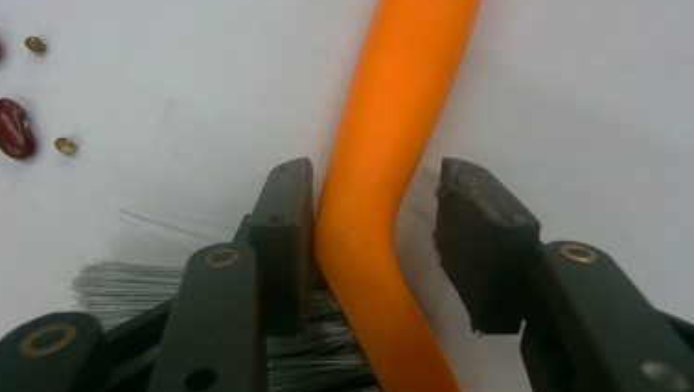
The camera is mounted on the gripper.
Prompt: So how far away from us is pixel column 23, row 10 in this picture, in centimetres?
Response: It's 11.1 cm away.

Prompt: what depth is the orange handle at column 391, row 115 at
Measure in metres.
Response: 0.094 m, roughly.

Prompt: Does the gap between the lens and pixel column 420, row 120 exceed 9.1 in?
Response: nope

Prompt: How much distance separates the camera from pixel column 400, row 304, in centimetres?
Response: It's 8.9 cm away.

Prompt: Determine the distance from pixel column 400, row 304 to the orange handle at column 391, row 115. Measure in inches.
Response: It comes to 1.7 in.

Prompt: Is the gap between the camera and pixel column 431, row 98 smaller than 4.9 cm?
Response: nope

